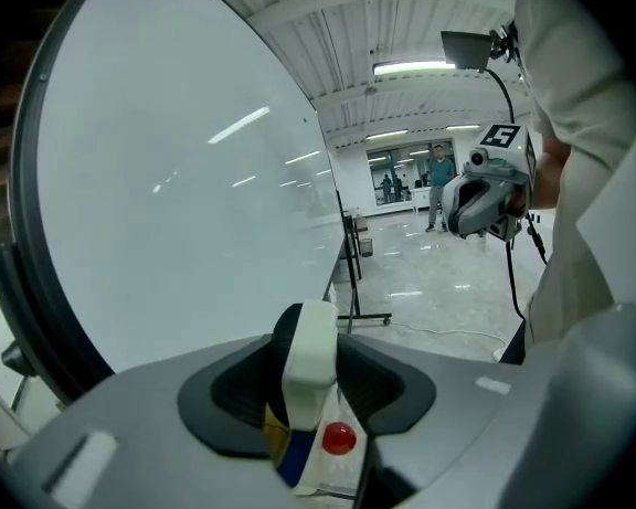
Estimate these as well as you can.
> Give the 3D distance separating the surface at <207, 295> and the eraser at <310, 347>. In cm, please. Leave out the unit. Not visible? Then just say "N/A".
12.7
